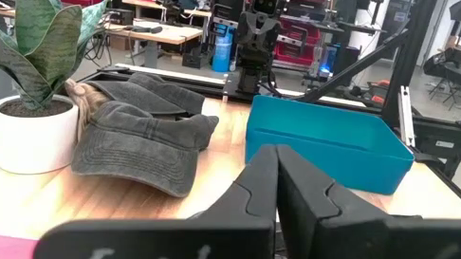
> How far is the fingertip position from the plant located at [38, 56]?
13.7 in.
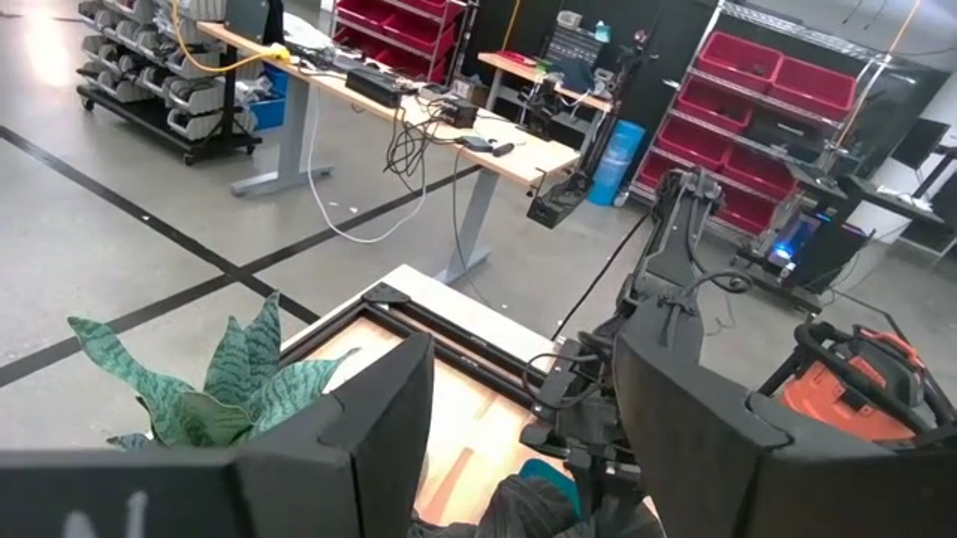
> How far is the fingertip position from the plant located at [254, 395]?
13.6 in.
